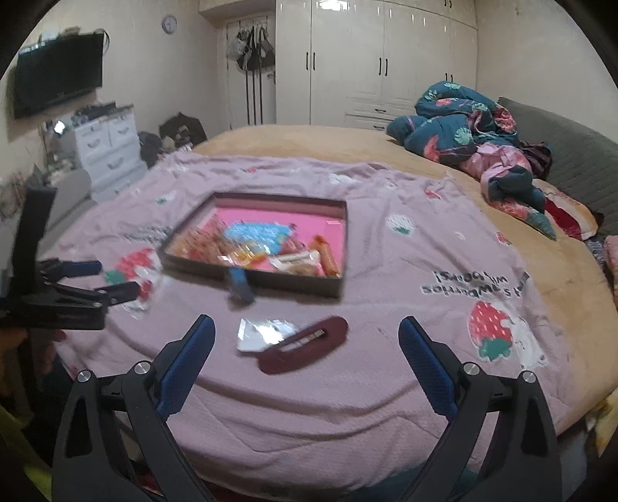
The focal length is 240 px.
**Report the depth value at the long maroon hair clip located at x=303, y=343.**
~24.6 centimeters

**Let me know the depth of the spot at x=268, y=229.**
~44.5 centimeters

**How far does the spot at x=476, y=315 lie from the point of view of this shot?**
~27.5 centimeters

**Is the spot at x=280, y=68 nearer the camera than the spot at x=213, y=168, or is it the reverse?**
the spot at x=213, y=168

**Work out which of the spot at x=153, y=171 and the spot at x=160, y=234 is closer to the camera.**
the spot at x=160, y=234

